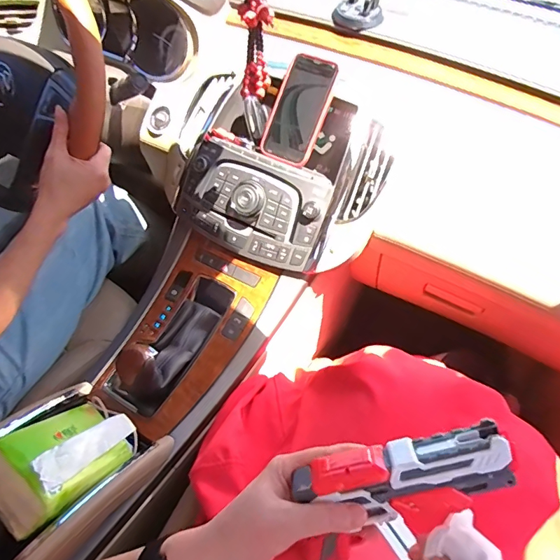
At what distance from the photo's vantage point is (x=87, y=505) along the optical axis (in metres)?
0.45

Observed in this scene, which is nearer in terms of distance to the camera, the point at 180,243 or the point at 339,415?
the point at 339,415

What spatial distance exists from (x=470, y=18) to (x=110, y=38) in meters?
0.67

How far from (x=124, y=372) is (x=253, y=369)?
8.29 inches

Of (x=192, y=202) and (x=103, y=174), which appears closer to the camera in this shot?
(x=103, y=174)

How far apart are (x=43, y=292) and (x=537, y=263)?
2.390 feet

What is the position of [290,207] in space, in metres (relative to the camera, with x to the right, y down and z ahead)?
(0.015, -0.108, 0.667)

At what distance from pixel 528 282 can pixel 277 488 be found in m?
0.46

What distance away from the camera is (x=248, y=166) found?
2.267 feet

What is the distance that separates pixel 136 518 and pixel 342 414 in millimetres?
303

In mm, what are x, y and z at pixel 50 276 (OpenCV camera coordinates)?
(-373, -6, 697)

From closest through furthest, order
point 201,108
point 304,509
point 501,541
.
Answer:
point 304,509
point 501,541
point 201,108

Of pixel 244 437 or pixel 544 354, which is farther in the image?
pixel 544 354

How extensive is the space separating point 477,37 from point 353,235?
41.9 cm

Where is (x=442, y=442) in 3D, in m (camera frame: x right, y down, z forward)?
(0.119, 0.119, 0.319)

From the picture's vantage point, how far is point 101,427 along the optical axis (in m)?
0.51

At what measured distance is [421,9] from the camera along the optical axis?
811 millimetres

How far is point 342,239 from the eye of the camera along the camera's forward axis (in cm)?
66.4

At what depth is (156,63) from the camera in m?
0.85

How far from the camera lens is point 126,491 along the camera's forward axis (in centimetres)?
50.6

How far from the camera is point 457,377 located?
0.52 metres

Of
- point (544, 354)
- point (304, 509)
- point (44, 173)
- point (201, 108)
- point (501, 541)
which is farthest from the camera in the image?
point (201, 108)

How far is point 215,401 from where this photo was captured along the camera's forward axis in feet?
2.10
